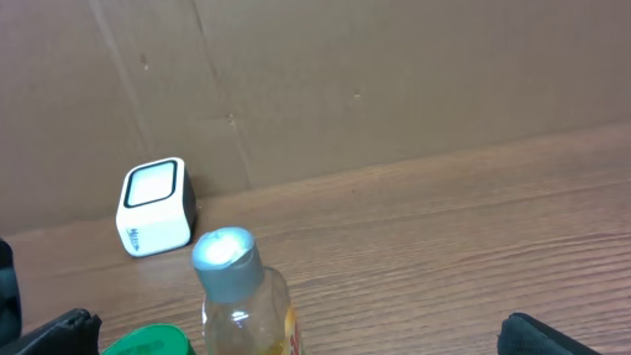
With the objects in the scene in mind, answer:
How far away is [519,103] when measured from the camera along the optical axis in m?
0.582

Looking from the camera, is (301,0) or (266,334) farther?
(301,0)

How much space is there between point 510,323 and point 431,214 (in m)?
0.393

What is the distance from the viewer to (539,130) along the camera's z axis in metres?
0.597

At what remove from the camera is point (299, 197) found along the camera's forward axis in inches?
23.25

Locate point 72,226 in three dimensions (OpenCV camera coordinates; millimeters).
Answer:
(-420, 85, 678)

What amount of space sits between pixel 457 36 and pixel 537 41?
4.26 inches

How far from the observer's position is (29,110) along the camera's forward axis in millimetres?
626

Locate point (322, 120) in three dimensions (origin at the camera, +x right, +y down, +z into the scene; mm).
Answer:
(11, -86, 607)

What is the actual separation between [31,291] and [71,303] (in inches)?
3.73

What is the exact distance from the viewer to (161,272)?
484mm

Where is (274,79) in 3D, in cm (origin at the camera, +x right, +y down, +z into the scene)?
(-6.0, -14.2, 58.5)

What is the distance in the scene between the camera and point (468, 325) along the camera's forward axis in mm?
317

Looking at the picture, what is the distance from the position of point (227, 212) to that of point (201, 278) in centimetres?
42.0

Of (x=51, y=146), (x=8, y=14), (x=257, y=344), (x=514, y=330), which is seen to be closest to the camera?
(x=514, y=330)

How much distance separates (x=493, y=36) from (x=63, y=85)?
0.632m

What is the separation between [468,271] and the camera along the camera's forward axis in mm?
373

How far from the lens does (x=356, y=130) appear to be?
61.1cm

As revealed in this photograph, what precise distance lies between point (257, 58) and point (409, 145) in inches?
10.23

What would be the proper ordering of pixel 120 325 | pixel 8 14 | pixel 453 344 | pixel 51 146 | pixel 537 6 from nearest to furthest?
1. pixel 453 344
2. pixel 120 325
3. pixel 537 6
4. pixel 8 14
5. pixel 51 146

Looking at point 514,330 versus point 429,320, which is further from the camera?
point 429,320

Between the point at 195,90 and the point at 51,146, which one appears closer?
the point at 195,90

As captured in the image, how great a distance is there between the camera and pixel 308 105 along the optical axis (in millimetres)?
598
